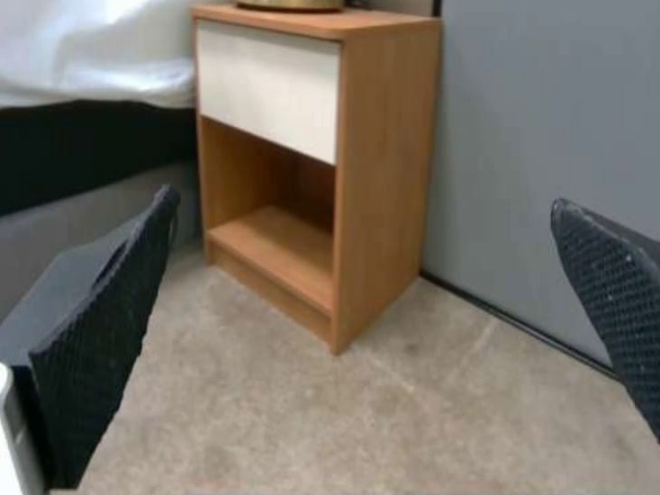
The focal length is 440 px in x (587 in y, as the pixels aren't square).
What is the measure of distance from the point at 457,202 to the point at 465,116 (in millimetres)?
131

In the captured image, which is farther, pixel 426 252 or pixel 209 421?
pixel 426 252

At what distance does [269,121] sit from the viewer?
2.423 feet

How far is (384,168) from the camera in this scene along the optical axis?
2.509 feet

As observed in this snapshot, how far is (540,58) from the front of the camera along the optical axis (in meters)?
0.73

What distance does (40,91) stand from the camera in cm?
67.5

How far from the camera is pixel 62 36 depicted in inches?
26.87

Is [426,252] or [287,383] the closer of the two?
[287,383]

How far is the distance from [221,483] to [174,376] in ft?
0.67

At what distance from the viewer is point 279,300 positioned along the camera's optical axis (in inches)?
34.22

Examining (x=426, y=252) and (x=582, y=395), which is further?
(x=426, y=252)

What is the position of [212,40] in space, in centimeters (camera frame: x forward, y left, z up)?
(78.6, 21.3, 28.4)

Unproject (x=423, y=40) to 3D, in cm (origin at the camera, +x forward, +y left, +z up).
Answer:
(76.7, -16.8, 27.8)

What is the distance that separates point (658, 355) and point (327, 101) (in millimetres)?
597

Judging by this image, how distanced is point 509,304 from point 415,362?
0.766 ft

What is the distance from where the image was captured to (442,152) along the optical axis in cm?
88.9

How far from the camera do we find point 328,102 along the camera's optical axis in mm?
651

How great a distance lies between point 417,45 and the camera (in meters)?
0.76

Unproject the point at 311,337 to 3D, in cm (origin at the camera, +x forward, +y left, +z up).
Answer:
(81.2, 3.4, -12.4)

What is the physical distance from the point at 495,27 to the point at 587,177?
0.826ft

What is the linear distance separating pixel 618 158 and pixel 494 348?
0.31 m
